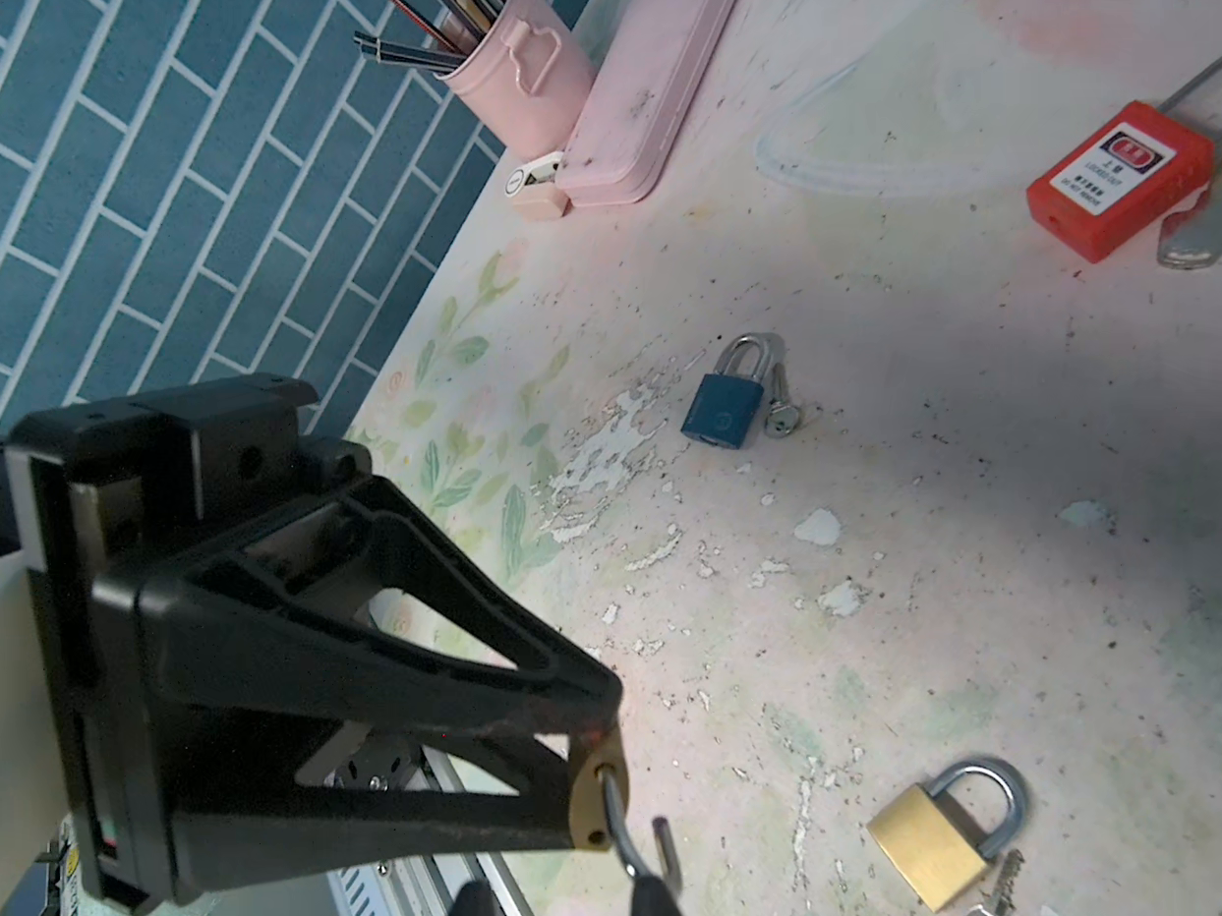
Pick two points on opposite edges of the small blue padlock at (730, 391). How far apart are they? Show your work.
True size: about 7.0 cm
Edges: (708, 442), (756, 335)
Size in the image = sqrt((756 - 708)^2 + (442 - 335)^2) = 117 px
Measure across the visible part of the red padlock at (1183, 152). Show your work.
True size: about 3.8 cm
Edges: (1148, 104), (1206, 184)
Size in the image = sqrt((1206 - 1148)^2 + (184 - 104)^2) = 99 px
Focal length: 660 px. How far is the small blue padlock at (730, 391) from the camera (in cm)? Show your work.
Distance from the camera = focal length * true size / size in the image = 660 * 7.0 / 117 = 39.5 cm
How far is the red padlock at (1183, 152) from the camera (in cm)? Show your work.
Distance from the camera = focal length * true size / size in the image = 660 * 3.8 / 99 = 25.3 cm
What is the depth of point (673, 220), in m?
0.458
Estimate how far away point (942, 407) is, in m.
0.303
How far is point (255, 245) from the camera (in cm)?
62.7
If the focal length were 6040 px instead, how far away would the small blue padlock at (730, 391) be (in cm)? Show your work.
Distance from the camera = focal length * true size / size in the image = 6040 * 7.0 / 117 = 361.4 cm
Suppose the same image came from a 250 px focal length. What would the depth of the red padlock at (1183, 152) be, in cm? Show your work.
Distance from the camera = focal length * true size / size in the image = 250 * 3.8 / 99 = 9.6 cm
